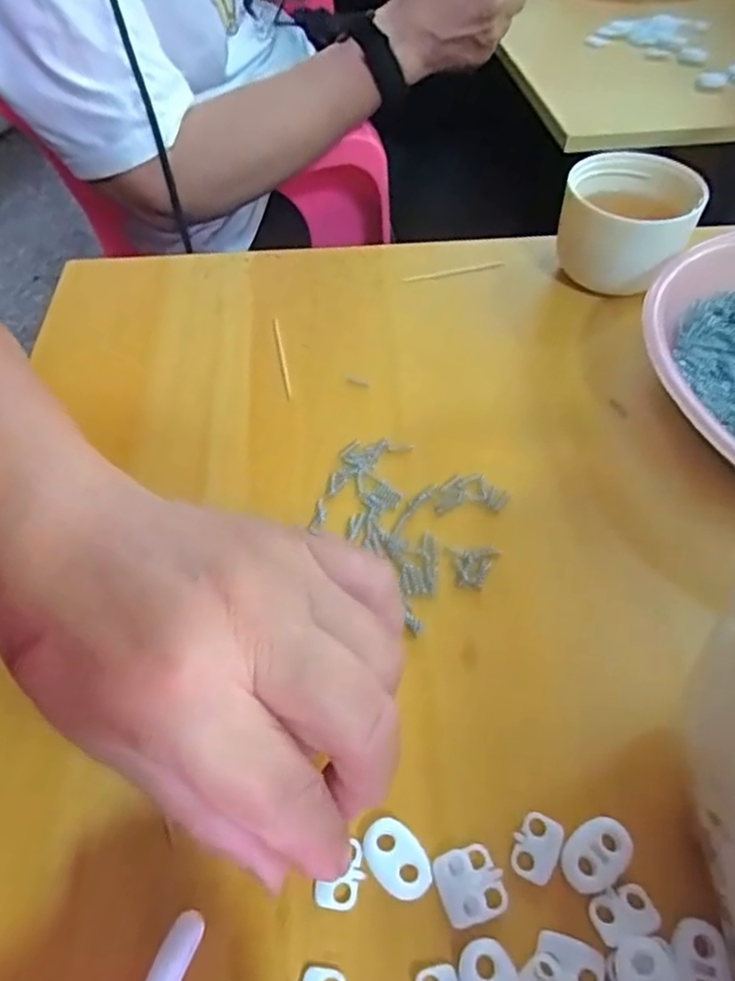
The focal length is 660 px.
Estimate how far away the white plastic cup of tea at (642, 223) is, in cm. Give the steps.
Opposite edges: (560, 211), (704, 210)
Actual size ≈ 7.7 cm
Size in pixels = sqrt((704 - 560)^2 + (211 - 210)^2) = 144 px
Depth = focal length * actual size / size in pixels = 660 * 7.7 / 144 = 35.3 cm
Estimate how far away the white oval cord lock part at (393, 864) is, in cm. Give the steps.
Opposite edges: (373, 822), (422, 896)
Actual size ≈ 2.6 cm
Size in pixels = sqrt((422 - 373)^2 + (896 - 822)^2) = 89 px
Depth = focal length * actual size / size in pixels = 660 * 2.6 / 89 = 19.3 cm
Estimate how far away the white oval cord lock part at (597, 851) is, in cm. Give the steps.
Opposite edges: (598, 816), (598, 894)
Actual size ≈ 2.2 cm
Size in pixels = 894 - 816 = 78 px
Depth = focal length * actual size / size in pixels = 660 * 2.2 / 78 = 18.6 cm
